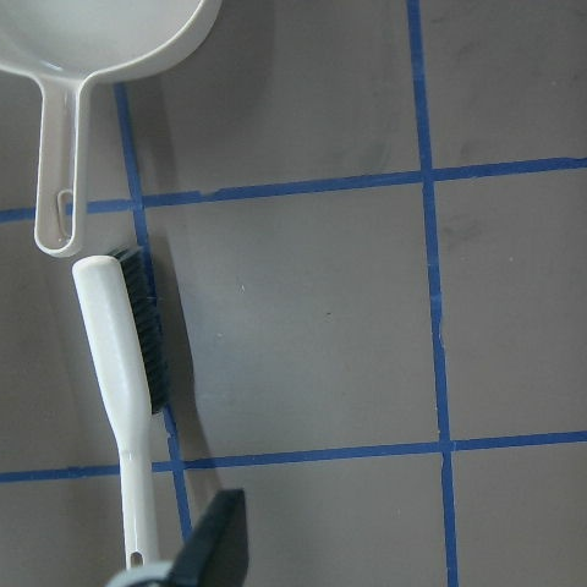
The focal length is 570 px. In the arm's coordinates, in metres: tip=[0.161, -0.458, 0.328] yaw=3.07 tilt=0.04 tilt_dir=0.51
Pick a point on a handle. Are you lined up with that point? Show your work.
Handle: pixel (66, 98)
Spot straight below the gripper: (401, 318)
Error right in the picture ~ -0.241 m
Error up in the picture ~ 0.175 m
Picture right, in the arm's axes = (cos(yaw), sin(yaw)) = (cos(3.07), sin(3.07)) = (-0.997, 0.072)
Picture up, in the arm's axes = (-sin(yaw), cos(yaw)) = (-0.072, -0.997)
Move = error right * picture right + error up * picture up = -0.241 * (-0.997, 0.072) + 0.175 * (-0.072, -0.997) = (0.228, -0.192) m
Goal = tip + move = (0.161, -0.458) + (0.228, -0.192) = (0.389, -0.650) m
Length of the move = sqrt(0.228**2 + (-0.192)**2) = 0.298 m
Lined up (within 0.02 m)? 0.298 >= 0.02, so no
